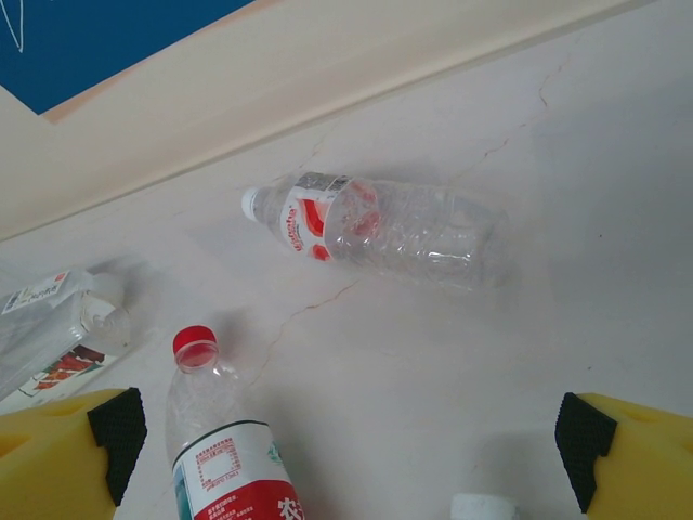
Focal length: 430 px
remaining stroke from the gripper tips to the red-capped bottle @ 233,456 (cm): 9
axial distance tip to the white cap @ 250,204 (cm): 28
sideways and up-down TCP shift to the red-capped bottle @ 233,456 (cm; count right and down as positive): [-6, 13]
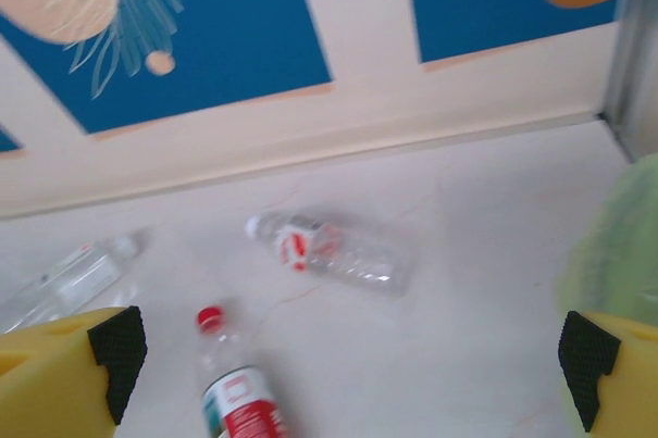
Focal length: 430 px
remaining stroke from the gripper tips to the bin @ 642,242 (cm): 10
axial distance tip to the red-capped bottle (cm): 21
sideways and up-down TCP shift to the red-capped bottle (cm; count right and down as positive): [-11, 29]
